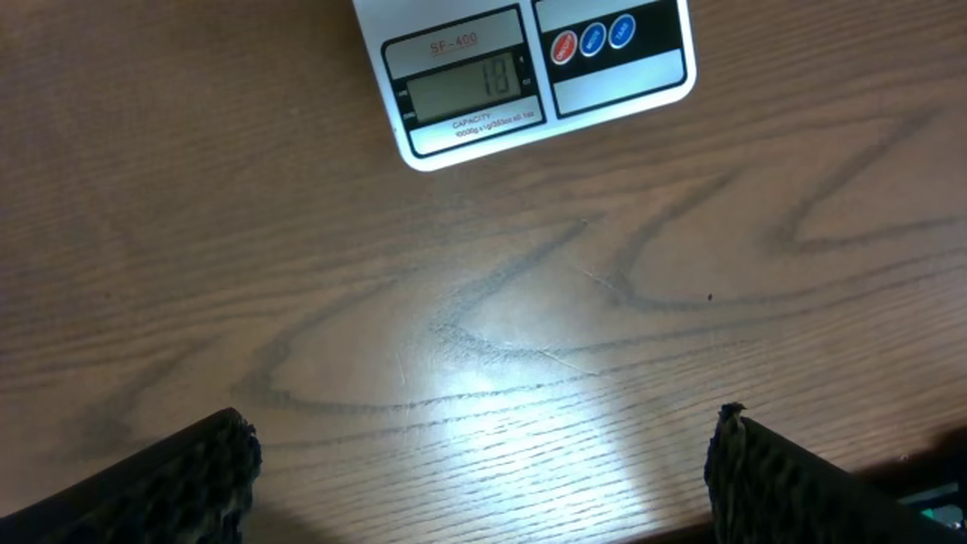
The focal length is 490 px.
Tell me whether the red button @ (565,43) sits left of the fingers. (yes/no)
No.
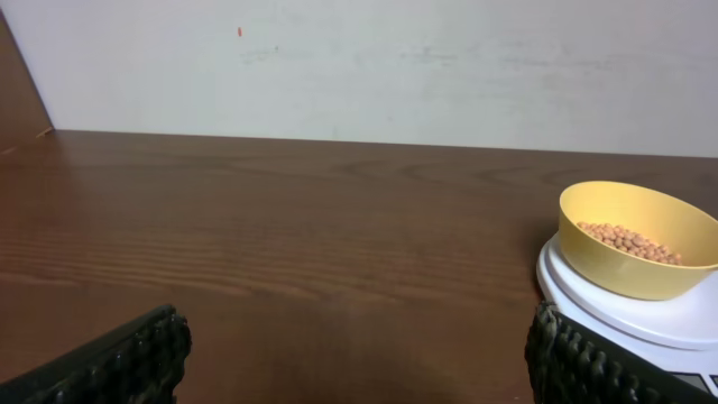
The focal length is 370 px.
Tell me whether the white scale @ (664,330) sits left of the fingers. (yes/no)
No.
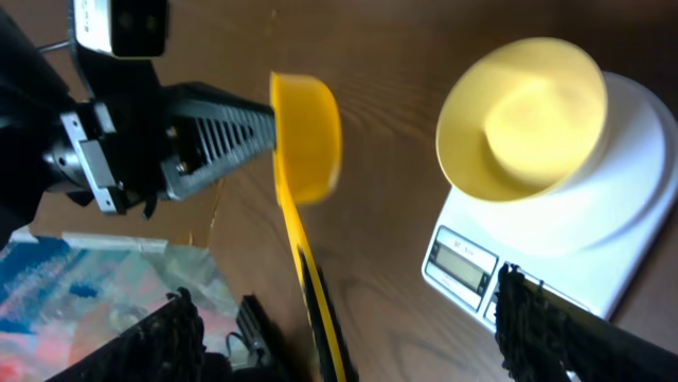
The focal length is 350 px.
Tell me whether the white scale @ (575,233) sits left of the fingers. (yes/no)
No.
